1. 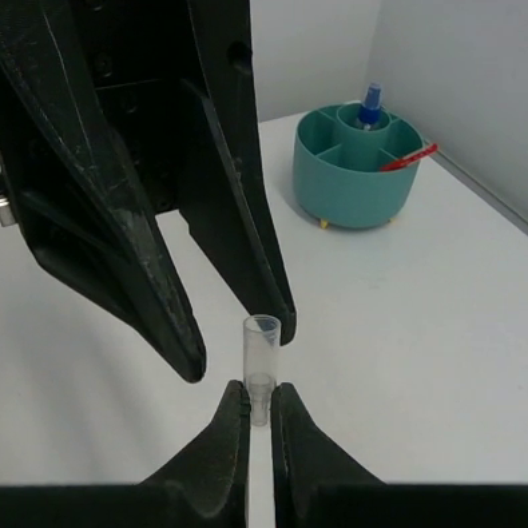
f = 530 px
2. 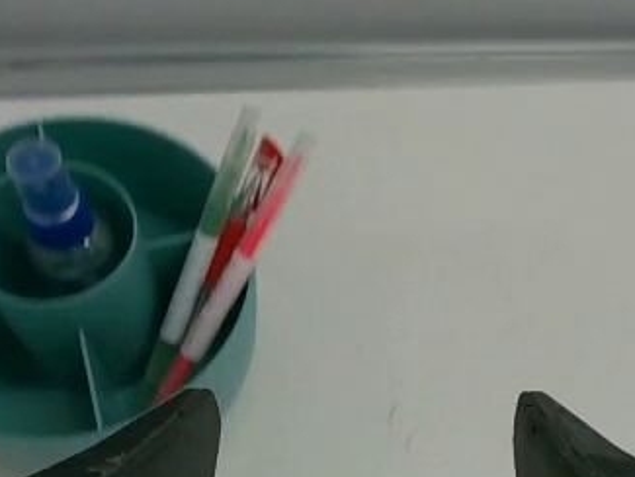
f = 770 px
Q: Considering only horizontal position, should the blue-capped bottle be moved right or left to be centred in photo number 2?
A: right
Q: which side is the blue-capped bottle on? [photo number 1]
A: right
